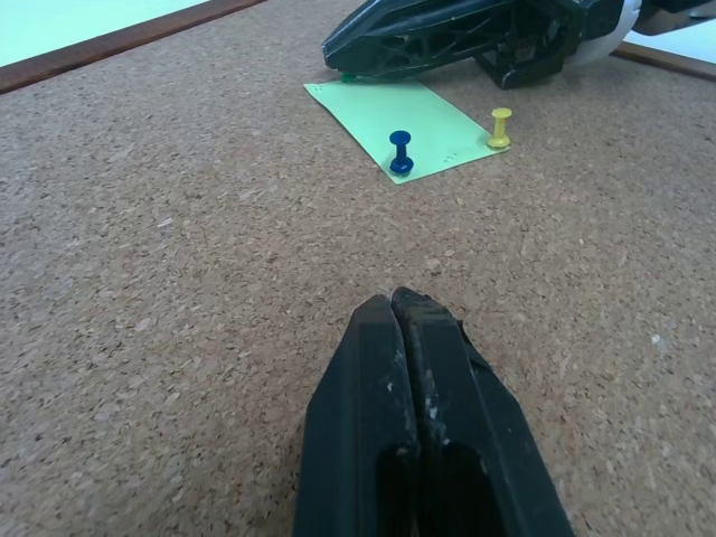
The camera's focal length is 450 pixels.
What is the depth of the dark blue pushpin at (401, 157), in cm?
14.7
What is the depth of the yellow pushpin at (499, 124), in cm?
15.8
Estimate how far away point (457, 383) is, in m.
0.065
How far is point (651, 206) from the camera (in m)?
0.142
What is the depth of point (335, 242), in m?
0.125
